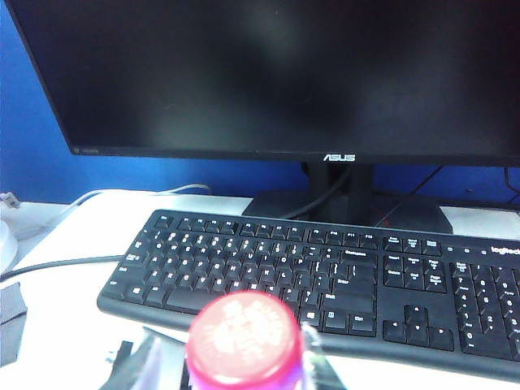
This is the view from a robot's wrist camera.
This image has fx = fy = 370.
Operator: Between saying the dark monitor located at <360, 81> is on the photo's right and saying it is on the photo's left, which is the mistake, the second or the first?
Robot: The second.
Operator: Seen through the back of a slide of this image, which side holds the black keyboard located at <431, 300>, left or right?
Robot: Left.
